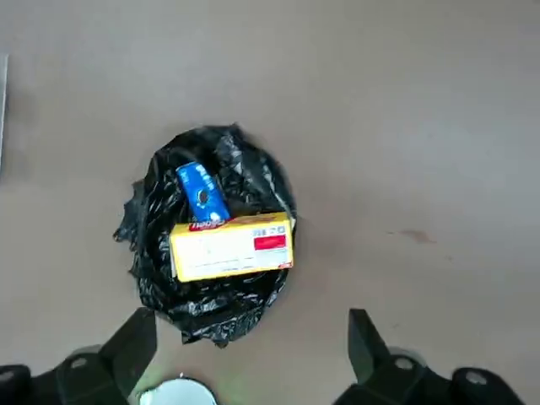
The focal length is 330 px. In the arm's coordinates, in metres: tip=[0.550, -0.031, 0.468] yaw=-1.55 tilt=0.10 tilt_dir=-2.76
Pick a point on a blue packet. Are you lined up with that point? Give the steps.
Blue packet: pixel (205, 198)
Going straight down, the gripper lands at: (262, 186)
Error right in the picture ≈ -0.097 m
Error up in the picture ≈ -0.023 m
Picture right, in the arm's axes = (cos(yaw), sin(yaw)) = (cos(-1.55), sin(-1.55)) = (0.021, -1.000)
Picture up, in the arm's axes = (-sin(yaw), cos(yaw)) = (1.000, 0.021)
Move = error right × picture right + error up × picture up = -0.097 × (0.021, -1.000) + (-0.023) × (1.000, 0.021) = (-0.025, 0.097) m
New position = tip + move = (0.550, -0.031) + (-0.025, 0.097) = (0.525, 0.066) m
Length of the move = √((-0.025)² + 0.097²) = 0.100 m
Lined up (within 0.02 m)? 0.100 ≥ 0.02, so no
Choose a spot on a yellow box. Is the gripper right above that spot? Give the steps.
Yellow box: pixel (242, 245)
Going straight down, the gripper lands at: (262, 186)
Error right in the picture ≈ -0.035 m
Error up in the picture ≈ -0.098 m
Picture right, in the arm's axes = (cos(yaw), sin(yaw)) = (cos(-1.55), sin(-1.55)) = (0.021, -1.000)
Picture up, in the arm's axes = (-sin(yaw), cos(yaw)) = (1.000, 0.021)
Move = error right × picture right + error up × picture up = -0.035 × (0.021, -1.000) + (-0.098) × (1.000, 0.021) = (-0.099, 0.033) m
New position = tip + move = (0.550, -0.031) + (-0.099, 0.033) = (0.451, 0.002) m
Length of the move = √((-0.099)² + 0.033²) = 0.104 m
Lined up (within 0.02 m)? 0.104 ≥ 0.02, so no
